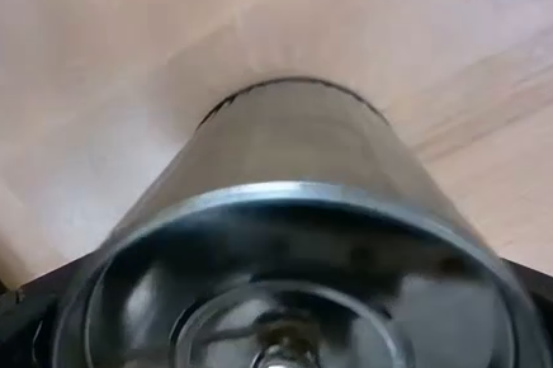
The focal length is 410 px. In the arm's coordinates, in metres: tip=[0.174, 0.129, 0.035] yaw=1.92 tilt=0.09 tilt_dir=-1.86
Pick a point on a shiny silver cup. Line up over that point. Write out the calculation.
Shiny silver cup: at (286, 180)
Spot straight below the gripper: (290, 266)
Offset right in the picture ≈ -0.002 m
Offset up in the picture ≈ 0.035 m
Picture right, in the arm's axes = (cos(yaw), sin(yaw)) = (cos(1.92), sin(1.92)) = (-0.342, 0.940)
Picture up, in the arm's axes = (-sin(yaw), cos(yaw)) = (-0.940, -0.342)
Move = offset right * picture right + offset up * picture up = -0.002 * (-0.342, 0.940) + 0.035 * (-0.940, -0.342) = (-0.032, -0.014) m
Goal = tip + move = (0.174, 0.129) + (-0.032, -0.014) = (0.142, 0.115) m
Distance to move = sqrt((-0.032)^2 + (-0.014)^2) = 0.035 m
Already lined up (within 0.02 m)? 0.035 >= 0.02, so no
